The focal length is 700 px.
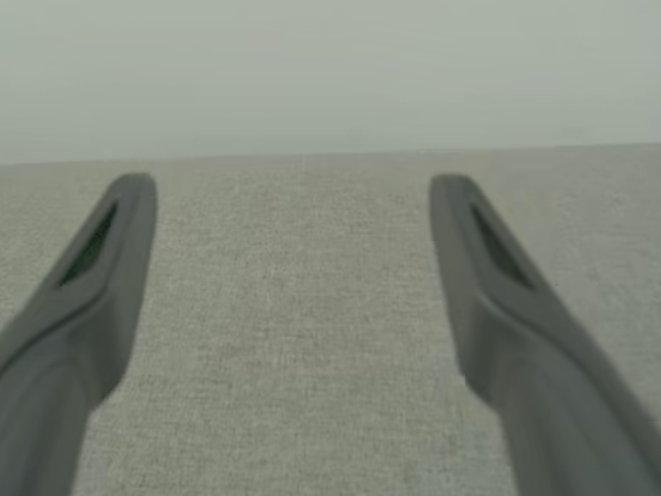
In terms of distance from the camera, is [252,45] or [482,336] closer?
[482,336]

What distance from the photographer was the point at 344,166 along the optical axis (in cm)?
48.5

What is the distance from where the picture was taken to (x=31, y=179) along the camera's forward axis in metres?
0.50

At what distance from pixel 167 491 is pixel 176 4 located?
48.3cm

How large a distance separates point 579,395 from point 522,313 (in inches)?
0.46

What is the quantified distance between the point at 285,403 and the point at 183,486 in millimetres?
52

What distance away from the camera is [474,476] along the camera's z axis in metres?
0.26

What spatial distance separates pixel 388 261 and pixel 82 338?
0.962 ft

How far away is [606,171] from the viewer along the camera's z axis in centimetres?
45.8

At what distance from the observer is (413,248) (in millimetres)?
378

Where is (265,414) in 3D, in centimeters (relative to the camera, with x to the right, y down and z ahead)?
(-2.6, 6.6, 28.5)

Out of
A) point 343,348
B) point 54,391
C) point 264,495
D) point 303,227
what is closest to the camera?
point 54,391

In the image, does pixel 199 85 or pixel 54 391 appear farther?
pixel 199 85

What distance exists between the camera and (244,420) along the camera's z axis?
0.933ft

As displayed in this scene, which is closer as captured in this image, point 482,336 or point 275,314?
point 482,336

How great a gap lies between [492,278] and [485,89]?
59.3cm

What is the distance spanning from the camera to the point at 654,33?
61.4cm

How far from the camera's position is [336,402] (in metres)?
0.29

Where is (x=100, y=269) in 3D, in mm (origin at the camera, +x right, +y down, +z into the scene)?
(-30, 3, 88)

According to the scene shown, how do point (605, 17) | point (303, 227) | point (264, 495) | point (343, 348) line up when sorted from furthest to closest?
point (605, 17) > point (303, 227) > point (343, 348) > point (264, 495)

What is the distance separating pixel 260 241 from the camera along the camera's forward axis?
15.45 inches

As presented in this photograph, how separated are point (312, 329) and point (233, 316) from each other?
0.129ft

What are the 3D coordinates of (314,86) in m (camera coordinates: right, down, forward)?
(-0.015, -0.156, 0.652)
